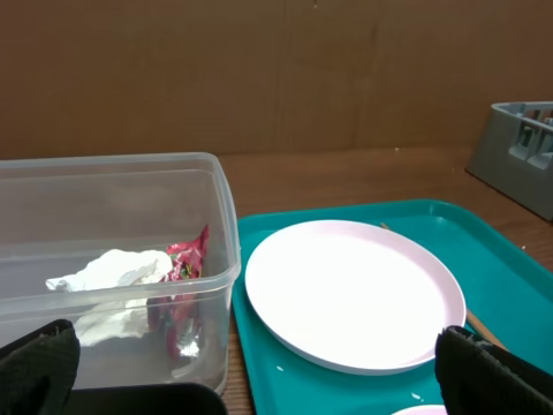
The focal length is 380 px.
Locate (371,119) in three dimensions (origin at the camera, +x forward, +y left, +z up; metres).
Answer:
(0.646, -0.161, 0.150)

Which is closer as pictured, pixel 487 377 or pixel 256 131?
pixel 487 377

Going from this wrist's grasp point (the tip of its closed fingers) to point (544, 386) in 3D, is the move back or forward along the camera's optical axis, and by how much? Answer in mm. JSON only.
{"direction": "back", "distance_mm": 29}

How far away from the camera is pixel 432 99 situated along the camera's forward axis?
65.4cm

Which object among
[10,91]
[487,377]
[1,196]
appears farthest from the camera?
[10,91]

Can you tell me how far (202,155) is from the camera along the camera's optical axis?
346 millimetres

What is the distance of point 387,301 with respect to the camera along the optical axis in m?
0.334

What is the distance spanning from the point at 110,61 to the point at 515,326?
566 mm

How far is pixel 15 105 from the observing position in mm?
515

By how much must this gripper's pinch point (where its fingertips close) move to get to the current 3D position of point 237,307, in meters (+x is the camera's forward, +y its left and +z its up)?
(0.213, 0.027, -0.048)

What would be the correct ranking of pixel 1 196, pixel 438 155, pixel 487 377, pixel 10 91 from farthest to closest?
pixel 438 155, pixel 10 91, pixel 1 196, pixel 487 377

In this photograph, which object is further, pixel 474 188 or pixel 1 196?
pixel 474 188

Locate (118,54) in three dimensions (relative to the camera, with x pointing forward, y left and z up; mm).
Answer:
(512, 222, 214)

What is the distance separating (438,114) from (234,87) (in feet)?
1.197

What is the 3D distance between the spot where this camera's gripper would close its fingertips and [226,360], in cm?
16.9

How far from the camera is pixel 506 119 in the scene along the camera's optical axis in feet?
1.748

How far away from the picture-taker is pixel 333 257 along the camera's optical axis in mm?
382

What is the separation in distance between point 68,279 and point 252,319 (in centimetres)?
14.6

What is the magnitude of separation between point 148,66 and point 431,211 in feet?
1.421

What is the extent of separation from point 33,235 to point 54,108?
0.852ft

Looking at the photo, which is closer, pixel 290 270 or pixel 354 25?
pixel 290 270

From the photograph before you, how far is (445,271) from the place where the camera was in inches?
13.66

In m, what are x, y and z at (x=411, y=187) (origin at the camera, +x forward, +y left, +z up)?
(0.552, -0.195, 0.029)

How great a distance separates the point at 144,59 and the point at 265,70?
17.6cm

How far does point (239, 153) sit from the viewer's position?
0.625m

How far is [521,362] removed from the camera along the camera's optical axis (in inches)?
2.92

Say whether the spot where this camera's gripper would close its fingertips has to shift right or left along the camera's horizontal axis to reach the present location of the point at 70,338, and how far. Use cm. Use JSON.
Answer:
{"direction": "left", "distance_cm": 4.6}
